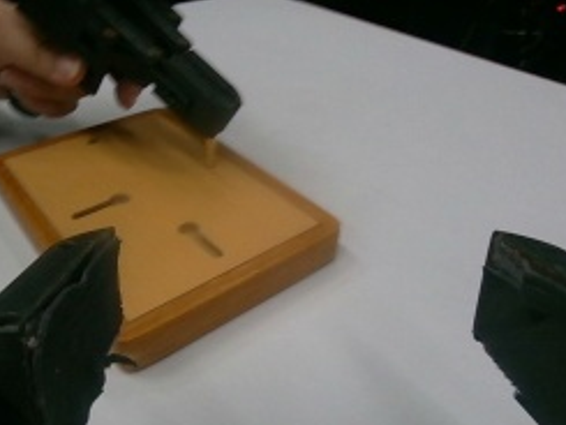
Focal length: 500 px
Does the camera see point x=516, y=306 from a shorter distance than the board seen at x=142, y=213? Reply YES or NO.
YES
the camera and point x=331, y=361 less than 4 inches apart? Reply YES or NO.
NO
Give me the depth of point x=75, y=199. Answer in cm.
Roughly 25.0 centimeters from the viewpoint.
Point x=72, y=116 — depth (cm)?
Estimated at 37.0 centimeters.
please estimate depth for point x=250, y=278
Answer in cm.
Maybe 21.2 centimeters.
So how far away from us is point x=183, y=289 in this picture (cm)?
20.3 centimeters or so.
